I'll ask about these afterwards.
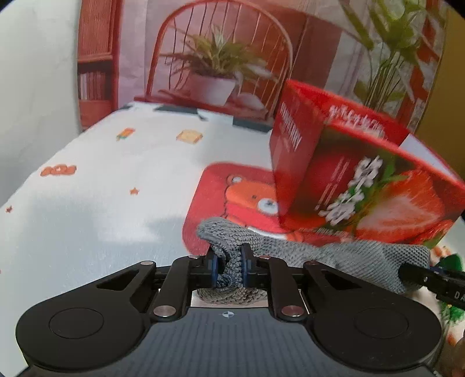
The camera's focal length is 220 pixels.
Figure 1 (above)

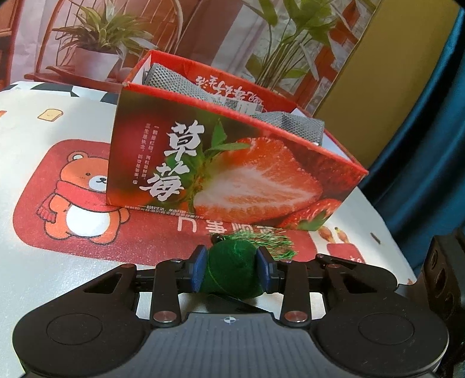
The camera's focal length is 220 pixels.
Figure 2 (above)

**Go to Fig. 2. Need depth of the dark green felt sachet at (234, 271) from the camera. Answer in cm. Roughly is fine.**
14 cm

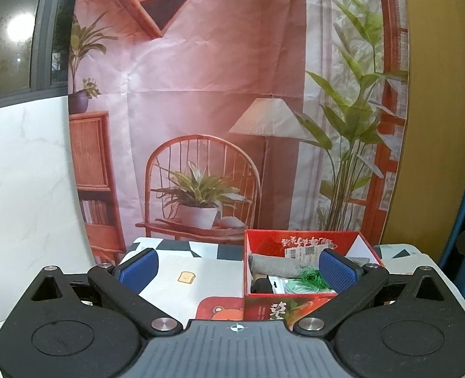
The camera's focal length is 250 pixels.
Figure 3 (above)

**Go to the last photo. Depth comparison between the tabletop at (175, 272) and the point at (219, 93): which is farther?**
the point at (219, 93)

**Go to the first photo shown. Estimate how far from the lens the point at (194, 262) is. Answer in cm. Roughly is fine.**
10 cm

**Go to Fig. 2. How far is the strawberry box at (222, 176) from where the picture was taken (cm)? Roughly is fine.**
21 cm

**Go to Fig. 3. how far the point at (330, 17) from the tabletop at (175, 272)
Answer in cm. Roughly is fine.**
88 cm

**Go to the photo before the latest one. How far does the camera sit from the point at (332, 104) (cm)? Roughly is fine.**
67 cm

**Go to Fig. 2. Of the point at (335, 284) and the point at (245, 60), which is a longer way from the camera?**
the point at (245, 60)

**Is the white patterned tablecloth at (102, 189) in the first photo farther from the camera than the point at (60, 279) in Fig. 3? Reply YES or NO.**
YES

